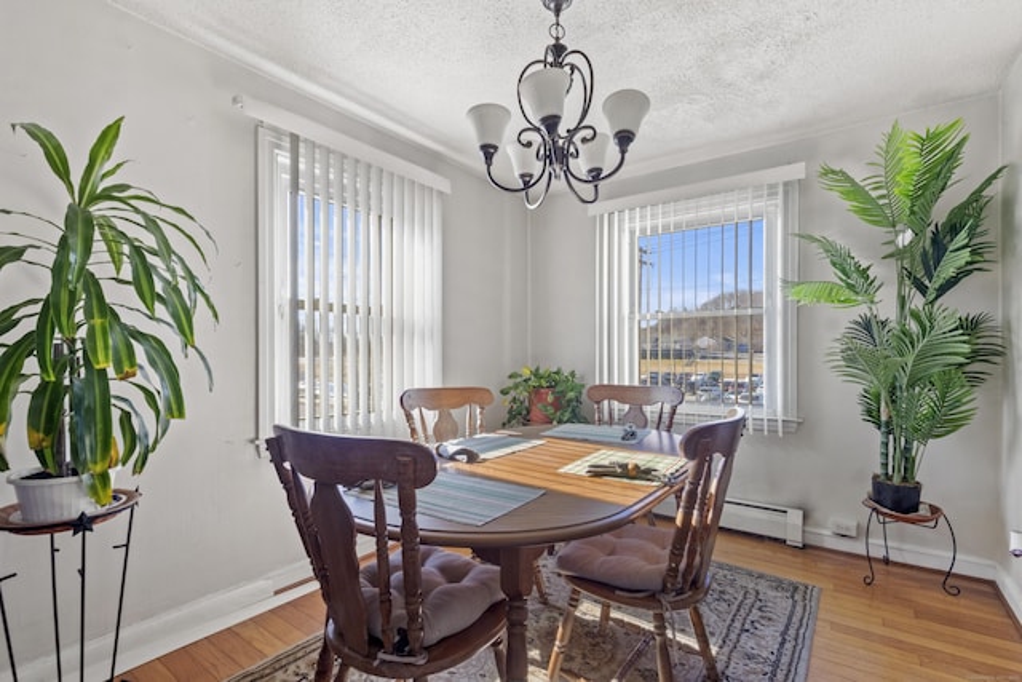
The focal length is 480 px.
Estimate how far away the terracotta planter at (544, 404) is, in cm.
332.8
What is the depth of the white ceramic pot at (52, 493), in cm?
128.2
